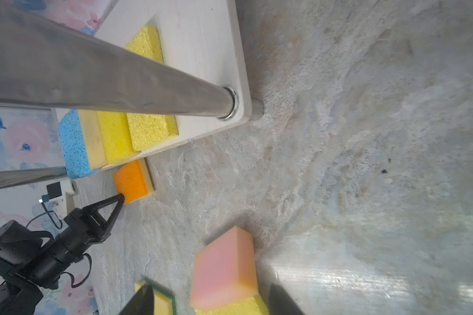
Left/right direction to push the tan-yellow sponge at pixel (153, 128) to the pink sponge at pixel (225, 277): right.
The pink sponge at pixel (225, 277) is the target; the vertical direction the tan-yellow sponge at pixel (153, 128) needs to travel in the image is down.
